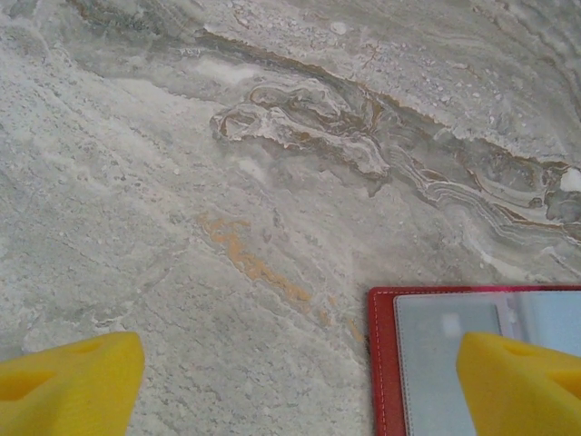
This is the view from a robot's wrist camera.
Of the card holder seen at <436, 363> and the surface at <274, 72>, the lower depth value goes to the card holder seen at <436, 363>.
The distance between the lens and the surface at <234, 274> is 7.1in.
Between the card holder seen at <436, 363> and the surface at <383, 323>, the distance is 1.3in.
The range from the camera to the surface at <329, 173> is 8.0in.
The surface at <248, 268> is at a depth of 7.2in.
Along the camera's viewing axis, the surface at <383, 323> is 7.0in out.
